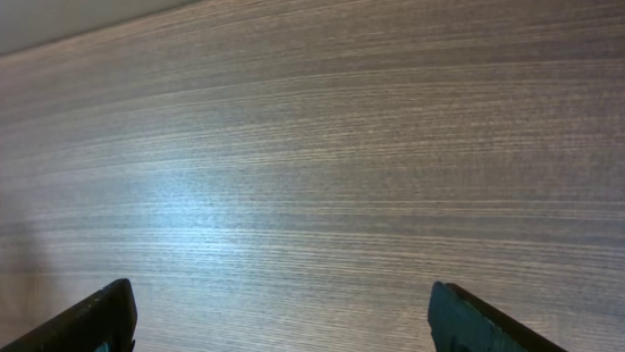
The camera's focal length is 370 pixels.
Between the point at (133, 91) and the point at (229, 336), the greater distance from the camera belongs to the point at (133, 91).
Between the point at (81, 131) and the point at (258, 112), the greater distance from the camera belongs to the point at (81, 131).
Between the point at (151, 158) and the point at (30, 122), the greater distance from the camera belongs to the point at (30, 122).
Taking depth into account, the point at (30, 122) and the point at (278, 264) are 366 millimeters apart.
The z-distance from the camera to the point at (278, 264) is 299 millimeters.
